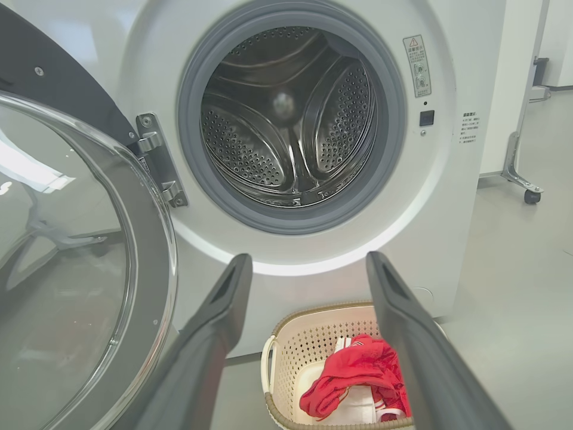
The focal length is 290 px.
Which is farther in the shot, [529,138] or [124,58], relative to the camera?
[529,138]

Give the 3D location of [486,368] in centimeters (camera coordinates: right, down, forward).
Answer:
(37.4, 28.7, 51.8)

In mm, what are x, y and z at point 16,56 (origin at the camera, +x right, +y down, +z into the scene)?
(-207, -122, 223)

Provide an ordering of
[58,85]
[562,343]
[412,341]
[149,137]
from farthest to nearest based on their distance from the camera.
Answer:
[562,343] → [149,137] → [58,85] → [412,341]

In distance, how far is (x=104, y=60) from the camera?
0.341 meters

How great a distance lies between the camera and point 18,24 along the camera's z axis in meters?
0.220

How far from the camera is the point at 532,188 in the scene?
0.976m

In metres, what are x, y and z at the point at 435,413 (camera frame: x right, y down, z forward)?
(0.028, 0.037, 0.053)

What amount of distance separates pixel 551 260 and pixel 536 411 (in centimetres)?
46.7

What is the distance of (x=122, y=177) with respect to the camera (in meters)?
0.268

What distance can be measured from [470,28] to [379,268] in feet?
1.327

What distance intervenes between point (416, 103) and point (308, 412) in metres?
0.440

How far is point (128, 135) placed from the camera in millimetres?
340

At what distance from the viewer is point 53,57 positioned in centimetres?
25.3

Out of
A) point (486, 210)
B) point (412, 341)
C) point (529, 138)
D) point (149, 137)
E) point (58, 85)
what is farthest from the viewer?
point (529, 138)

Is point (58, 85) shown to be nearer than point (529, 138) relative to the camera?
Yes

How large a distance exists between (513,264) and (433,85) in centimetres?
62.2

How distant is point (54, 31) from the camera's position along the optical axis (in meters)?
0.326

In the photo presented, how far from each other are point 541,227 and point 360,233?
2.506 ft

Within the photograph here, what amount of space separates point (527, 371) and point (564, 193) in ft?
2.808

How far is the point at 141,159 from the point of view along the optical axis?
357 millimetres

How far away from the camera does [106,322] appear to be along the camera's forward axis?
0.982 feet

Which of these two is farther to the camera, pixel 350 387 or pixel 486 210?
pixel 486 210
